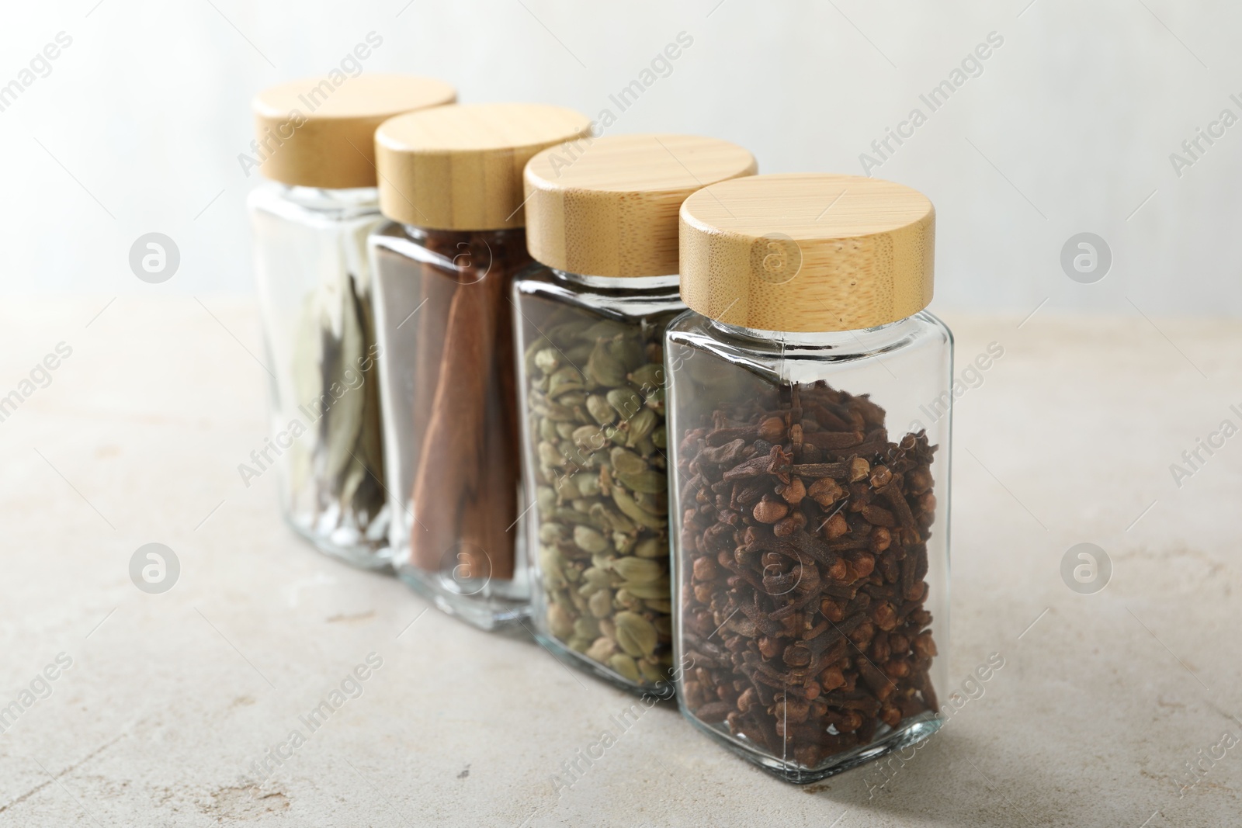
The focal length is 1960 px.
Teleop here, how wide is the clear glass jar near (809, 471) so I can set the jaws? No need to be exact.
5 centimetres
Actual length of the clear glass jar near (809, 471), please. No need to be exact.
11 centimetres
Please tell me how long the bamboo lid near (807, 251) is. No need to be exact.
4 centimetres
